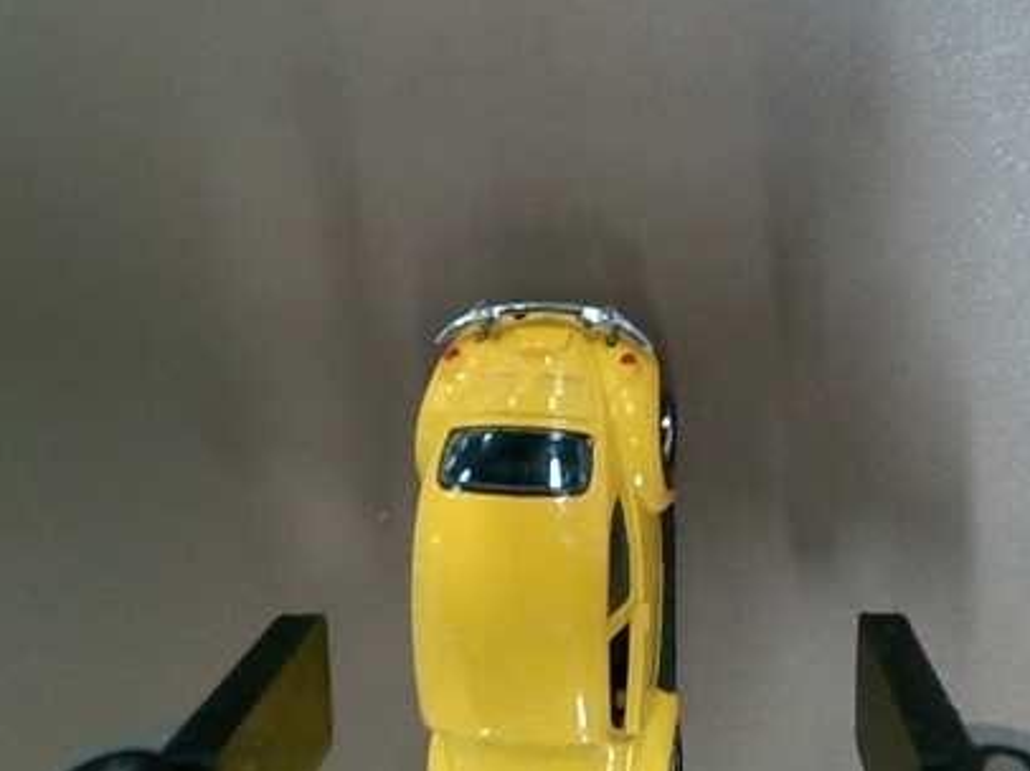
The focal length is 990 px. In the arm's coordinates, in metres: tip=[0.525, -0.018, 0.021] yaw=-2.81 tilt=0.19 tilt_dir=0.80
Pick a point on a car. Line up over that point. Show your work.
Car: pixel (541, 561)
Spot straight below the gripper: (593, 641)
Gap right in the picture ≈ -0.007 m
Gap up in the picture ≈ 0.016 m
Picture right, in the arm's axes = (cos(yaw), sin(yaw)) = (cos(-2.81), sin(-2.81)) = (-0.946, -0.326)
Picture up, in the arm's axes = (-sin(yaw), cos(yaw)) = (0.326, -0.946)
Move = gap right × picture right + gap up × picture up = -0.007 × (-0.946, -0.326) + 0.016 × (0.326, -0.946) = (0.012, -0.013) m
New position = tip + move = (0.525, -0.018) + (0.012, -0.013) = (0.537, -0.031) m
Length of the move = √(0.012² + (-0.013)²) = 0.018 m
Lined up before the move (within 0.02 m)? 0.018 < 0.02, so yes
